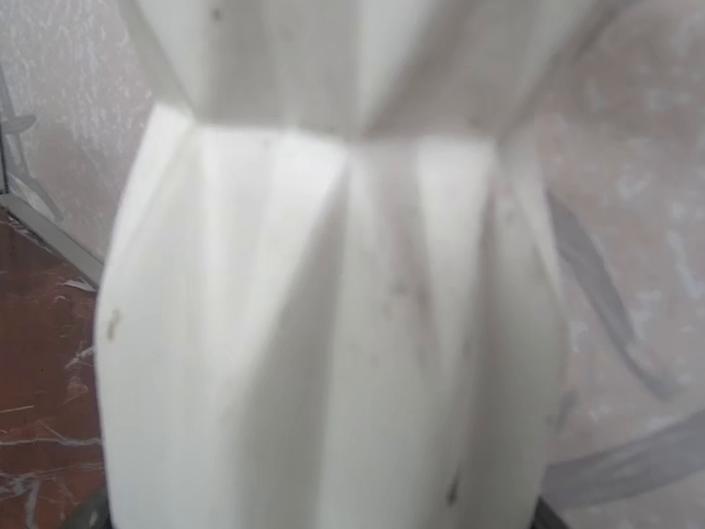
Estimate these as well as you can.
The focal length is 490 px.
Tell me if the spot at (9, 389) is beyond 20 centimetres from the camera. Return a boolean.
True
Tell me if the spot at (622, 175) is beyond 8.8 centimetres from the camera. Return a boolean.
True
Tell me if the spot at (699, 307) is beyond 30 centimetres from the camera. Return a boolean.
False
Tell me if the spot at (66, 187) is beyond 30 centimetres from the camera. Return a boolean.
True
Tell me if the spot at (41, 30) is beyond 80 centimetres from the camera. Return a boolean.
False
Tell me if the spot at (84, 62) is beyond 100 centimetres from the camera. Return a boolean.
False
